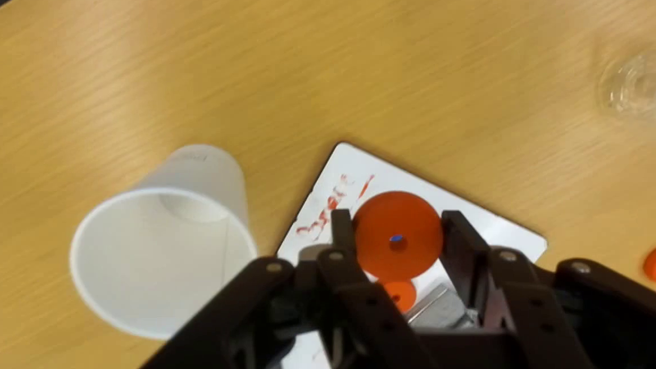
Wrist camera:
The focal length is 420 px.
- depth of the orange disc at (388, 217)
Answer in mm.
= 163
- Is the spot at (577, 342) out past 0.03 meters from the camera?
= yes
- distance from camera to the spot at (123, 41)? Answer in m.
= 0.256
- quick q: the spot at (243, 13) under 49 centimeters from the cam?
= yes
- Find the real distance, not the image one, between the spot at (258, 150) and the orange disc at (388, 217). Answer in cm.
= 15.5
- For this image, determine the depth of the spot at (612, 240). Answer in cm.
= 35.9
